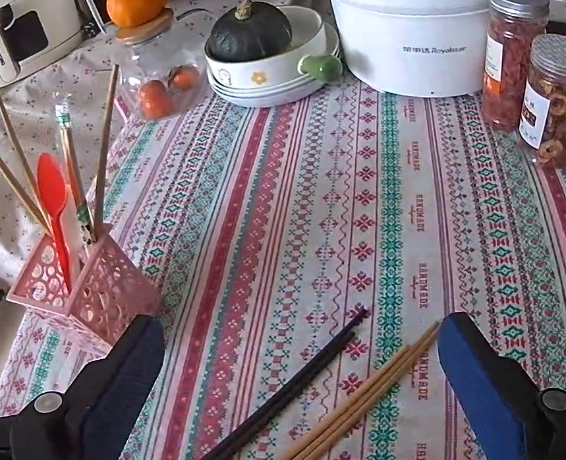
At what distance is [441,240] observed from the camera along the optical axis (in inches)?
12.53

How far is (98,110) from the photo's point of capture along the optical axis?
656 mm

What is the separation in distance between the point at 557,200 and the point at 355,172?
0.196 m

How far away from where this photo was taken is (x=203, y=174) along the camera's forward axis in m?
0.431

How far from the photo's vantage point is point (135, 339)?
0.333 ft

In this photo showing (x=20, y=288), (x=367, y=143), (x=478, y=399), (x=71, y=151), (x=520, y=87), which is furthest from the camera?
(x=367, y=143)

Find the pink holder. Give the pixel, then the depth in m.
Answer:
(90, 288), 0.260 m

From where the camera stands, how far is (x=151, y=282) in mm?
364

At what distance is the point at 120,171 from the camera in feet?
1.551

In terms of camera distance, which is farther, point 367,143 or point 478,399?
point 367,143

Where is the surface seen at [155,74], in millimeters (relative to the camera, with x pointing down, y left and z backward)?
(-208, 175, -505)

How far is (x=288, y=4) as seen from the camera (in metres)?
0.614

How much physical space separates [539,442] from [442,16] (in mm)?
370

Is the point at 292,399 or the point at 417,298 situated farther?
the point at 417,298

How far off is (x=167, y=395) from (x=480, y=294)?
0.252 m

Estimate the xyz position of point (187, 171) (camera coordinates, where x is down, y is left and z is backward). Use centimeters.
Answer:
(-6.4, 10.7, -44.3)

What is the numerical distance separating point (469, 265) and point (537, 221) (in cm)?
8.1

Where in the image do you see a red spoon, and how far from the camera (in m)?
[54, 196], 0.234 m

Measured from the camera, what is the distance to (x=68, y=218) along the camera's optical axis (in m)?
0.257

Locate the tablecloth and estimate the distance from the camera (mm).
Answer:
(301, 209), 373 mm
